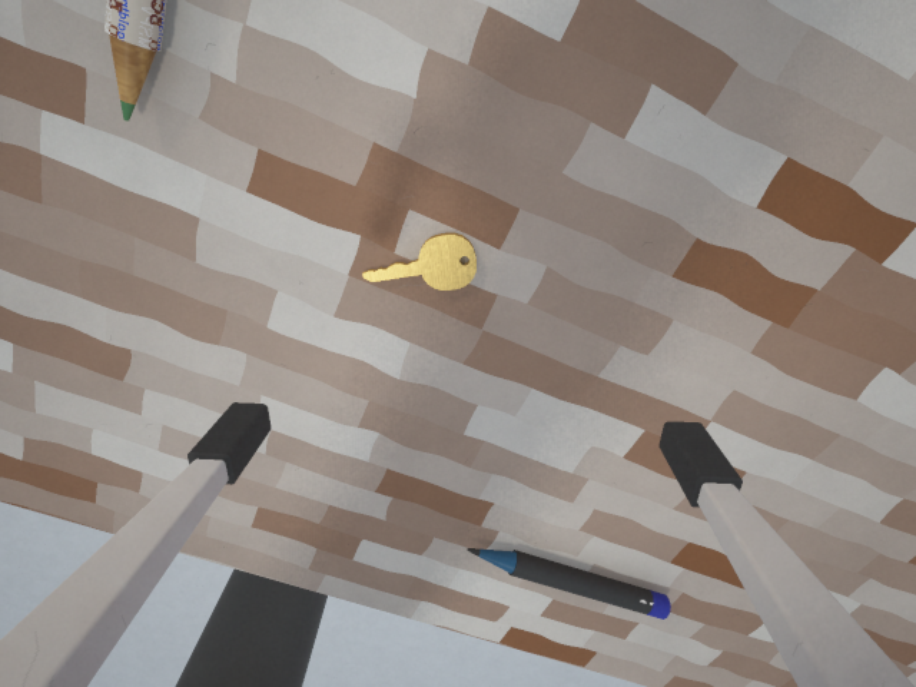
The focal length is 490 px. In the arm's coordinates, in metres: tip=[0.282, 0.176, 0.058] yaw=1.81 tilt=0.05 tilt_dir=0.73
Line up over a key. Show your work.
Key: at (435, 264)
Where the gripper would land: (466, 289)
Offset right in the image ~ -0.013 m
Offset up in the image ~ 0.011 m
Image right, in the arm's axes = (cos(yaw), sin(yaw)) = (cos(1.81), sin(1.81)) = (-0.237, 0.972)
Image up, in the arm's axes = (-sin(yaw), cos(yaw)) = (-0.972, -0.237)
Move = offset right * image right + offset up * image up = -0.013 * (-0.237, 0.972) + 0.011 * (-0.972, -0.237) = (-0.008, -0.015) m
Goal = tip + move = (0.282, 0.176) + (-0.008, -0.015) = (0.274, 0.161) m
Length of the move = sqrt((-0.008)**2 + (-0.015)**2) = 0.017 m
Lined up before the move (within 0.02 m)? 0.017 < 0.02, so yes
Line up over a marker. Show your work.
Marker: at (578, 581)
Where the gripper would land: (466, 289)
Offset right in the image ~ 0.067 m
Offset up in the image ~ -0.167 m
Image right, in the arm's axes = (cos(yaw), sin(yaw)) = (cos(1.81), sin(1.81)) = (-0.237, 0.972)
Image up, in the arm's axes = (-sin(yaw), cos(yaw)) = (-0.972, -0.237)
Move = offset right * image right + offset up * image up = 0.067 * (-0.237, 0.972) + (-0.167) * (-0.972, -0.237) = (0.146, 0.105) m
Goal = tip + move = (0.282, 0.176) + (0.146, 0.105) = (0.428, 0.281) m
Length of the move = sqrt(0.146**2 + 0.105**2) = 0.180 m
Lined up before the move (within 0.02 m)? 0.180 >= 0.02, so no
